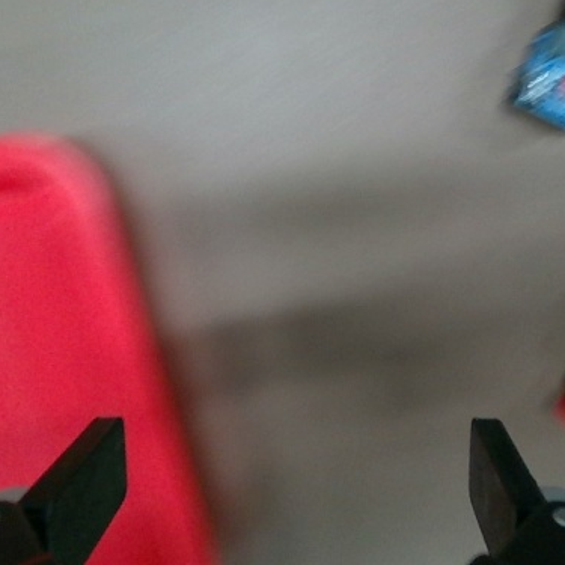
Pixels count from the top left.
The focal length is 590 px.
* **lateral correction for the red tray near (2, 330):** left
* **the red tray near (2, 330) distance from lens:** 0.274 m
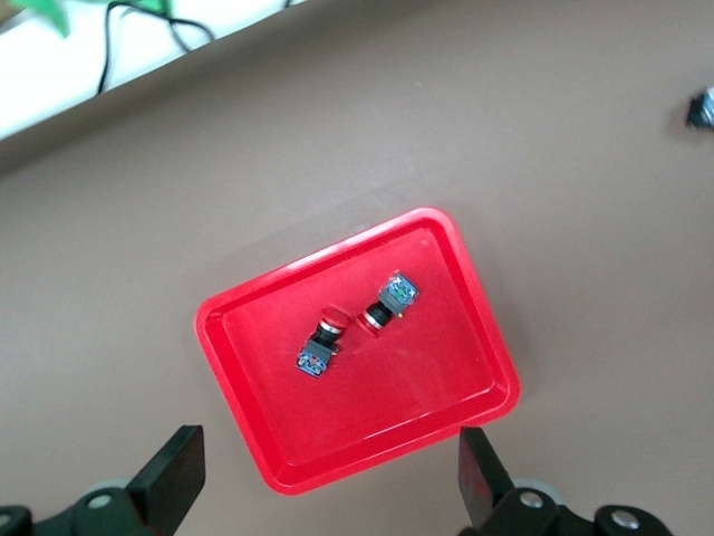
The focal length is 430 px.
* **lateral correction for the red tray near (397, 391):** right
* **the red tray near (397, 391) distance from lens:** 0.533 m
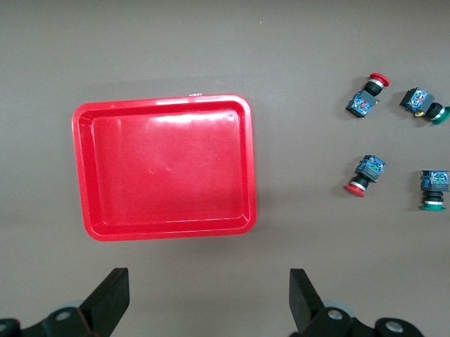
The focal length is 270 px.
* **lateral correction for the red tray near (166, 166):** left
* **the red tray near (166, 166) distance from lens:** 0.532 m
